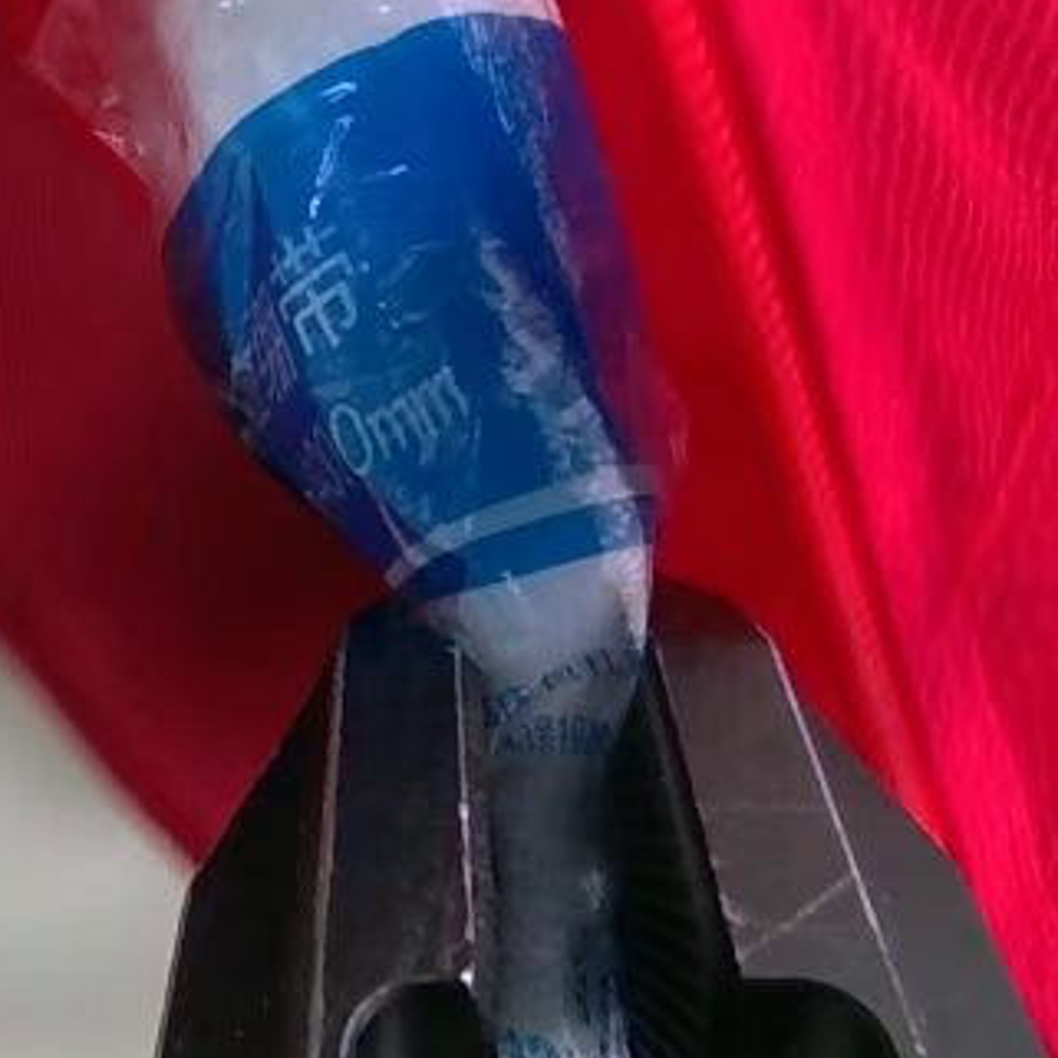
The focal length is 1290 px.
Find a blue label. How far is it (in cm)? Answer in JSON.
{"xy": [393, 255], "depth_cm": 7.3}
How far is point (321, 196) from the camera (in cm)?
7.4
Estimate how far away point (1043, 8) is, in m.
0.124
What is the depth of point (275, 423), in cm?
7.7
